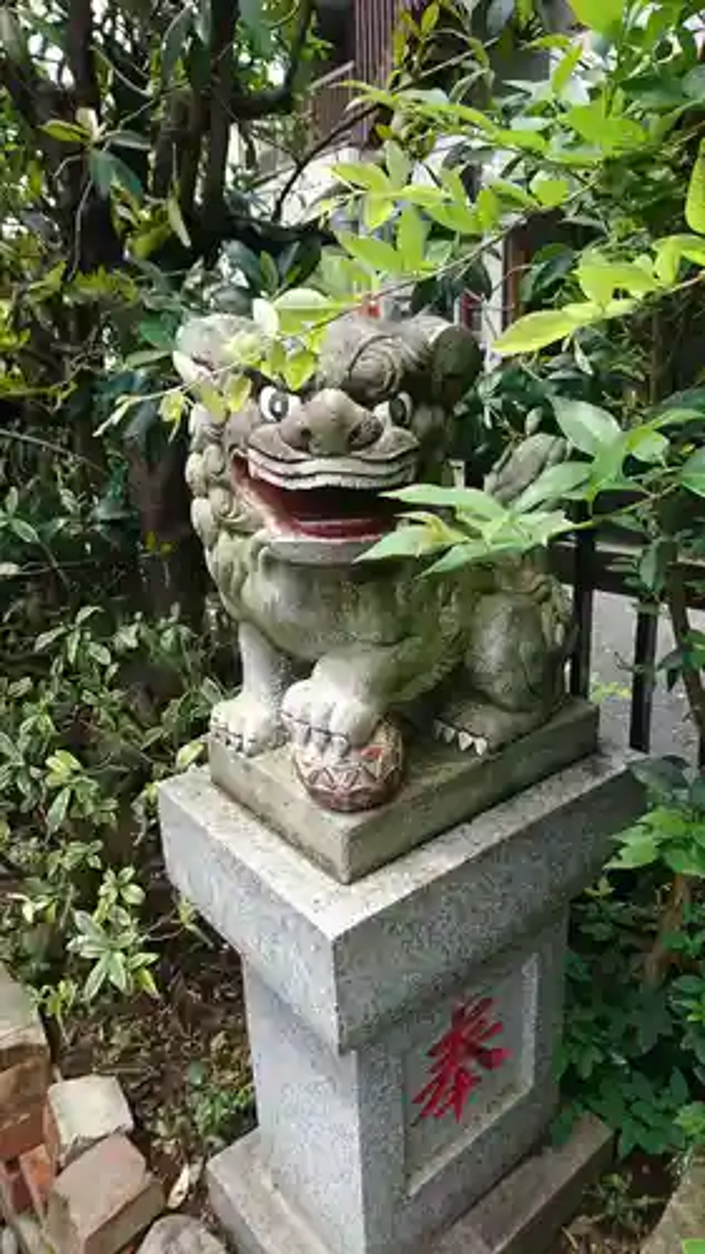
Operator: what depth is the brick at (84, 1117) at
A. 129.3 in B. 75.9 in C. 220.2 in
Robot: B
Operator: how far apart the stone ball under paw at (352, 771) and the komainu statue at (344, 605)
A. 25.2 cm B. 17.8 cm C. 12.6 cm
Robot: B
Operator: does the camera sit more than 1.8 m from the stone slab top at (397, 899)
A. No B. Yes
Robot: A
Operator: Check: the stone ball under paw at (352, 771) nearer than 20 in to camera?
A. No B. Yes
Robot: A
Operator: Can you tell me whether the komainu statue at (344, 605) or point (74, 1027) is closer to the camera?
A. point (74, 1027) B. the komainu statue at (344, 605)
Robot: B
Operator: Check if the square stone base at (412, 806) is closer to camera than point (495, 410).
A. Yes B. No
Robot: A
